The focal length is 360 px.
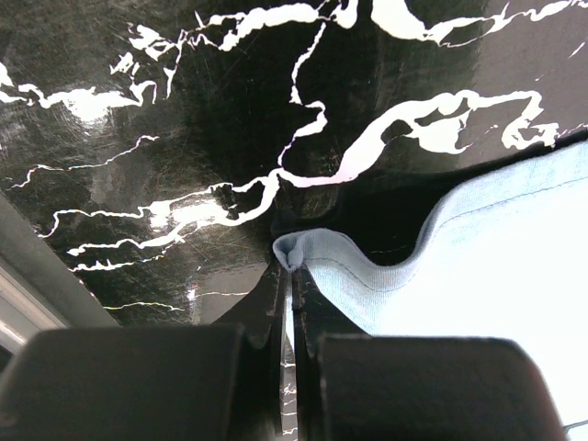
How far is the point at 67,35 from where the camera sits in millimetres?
86

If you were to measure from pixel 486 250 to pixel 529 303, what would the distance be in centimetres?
5.8

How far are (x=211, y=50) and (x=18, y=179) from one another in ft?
0.237

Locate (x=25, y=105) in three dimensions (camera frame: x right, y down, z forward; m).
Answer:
(-0.072, -0.032, 0.095)

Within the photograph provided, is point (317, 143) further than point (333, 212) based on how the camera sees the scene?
No

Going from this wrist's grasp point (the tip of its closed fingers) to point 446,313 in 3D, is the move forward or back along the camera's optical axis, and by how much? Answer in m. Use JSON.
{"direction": "forward", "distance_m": 0.033}

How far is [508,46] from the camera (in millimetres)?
102

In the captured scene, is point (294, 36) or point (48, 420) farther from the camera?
point (294, 36)

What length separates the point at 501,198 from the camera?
0.140 m

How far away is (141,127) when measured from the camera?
103 millimetres

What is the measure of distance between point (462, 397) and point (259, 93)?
0.300ft

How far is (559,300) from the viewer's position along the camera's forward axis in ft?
0.615

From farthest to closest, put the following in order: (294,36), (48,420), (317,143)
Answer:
(317,143), (294,36), (48,420)

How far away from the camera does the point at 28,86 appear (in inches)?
3.61

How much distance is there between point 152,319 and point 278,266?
71 mm

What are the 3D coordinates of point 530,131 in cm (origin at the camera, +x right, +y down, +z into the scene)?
(8.2, -3.2, 12.3)

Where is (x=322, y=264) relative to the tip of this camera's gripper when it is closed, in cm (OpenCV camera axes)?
(1.3, -0.2, 0.1)

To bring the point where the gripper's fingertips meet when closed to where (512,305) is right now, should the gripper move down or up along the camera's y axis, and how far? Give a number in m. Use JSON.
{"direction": "down", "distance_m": 0.023}

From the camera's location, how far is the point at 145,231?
12.9 centimetres

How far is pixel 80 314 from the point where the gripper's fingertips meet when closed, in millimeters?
109

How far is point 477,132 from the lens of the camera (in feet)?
0.394

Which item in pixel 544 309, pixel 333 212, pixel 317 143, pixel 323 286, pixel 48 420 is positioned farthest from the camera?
pixel 544 309

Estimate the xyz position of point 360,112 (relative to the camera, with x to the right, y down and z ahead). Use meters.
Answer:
(0.020, -0.034, 0.110)

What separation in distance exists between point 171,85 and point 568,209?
15.7cm

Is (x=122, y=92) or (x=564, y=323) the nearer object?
(x=122, y=92)

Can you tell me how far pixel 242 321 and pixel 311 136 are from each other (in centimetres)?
6.1

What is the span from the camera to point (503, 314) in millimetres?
190
